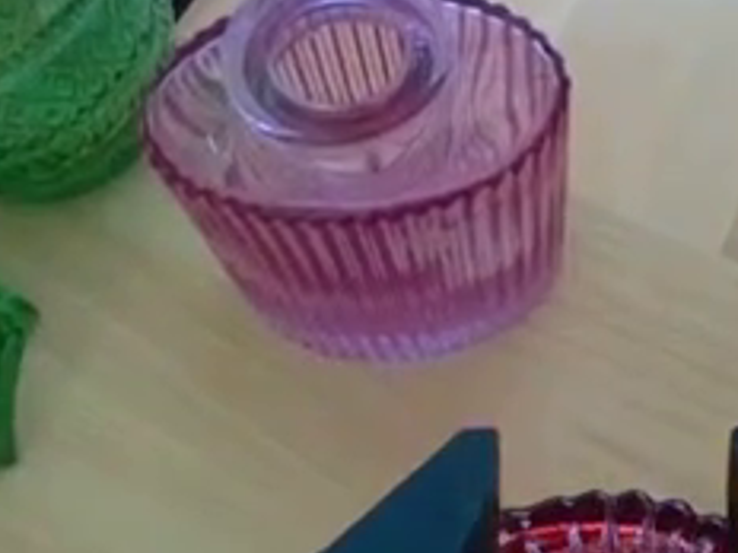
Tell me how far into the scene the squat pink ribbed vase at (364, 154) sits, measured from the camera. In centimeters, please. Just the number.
15
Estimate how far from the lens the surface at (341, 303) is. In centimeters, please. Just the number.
18
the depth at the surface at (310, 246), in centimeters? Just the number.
16
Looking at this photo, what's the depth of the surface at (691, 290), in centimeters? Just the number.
21
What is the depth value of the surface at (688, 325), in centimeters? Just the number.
21
